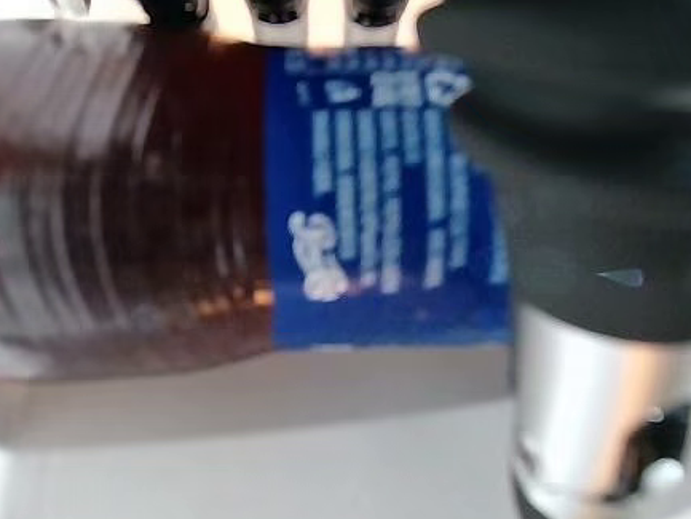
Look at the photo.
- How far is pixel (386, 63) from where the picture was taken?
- 0.096 metres
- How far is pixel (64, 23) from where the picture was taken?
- 0.091 metres
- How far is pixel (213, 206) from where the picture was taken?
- 0.090 metres
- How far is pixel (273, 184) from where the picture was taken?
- 0.090 metres
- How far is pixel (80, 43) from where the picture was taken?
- 0.094 metres
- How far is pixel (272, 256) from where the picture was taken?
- 0.090 metres
